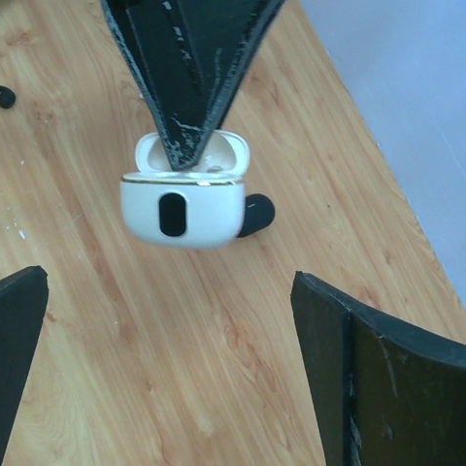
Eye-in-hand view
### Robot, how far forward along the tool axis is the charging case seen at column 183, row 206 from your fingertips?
3.3 cm

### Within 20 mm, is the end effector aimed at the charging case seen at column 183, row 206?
yes

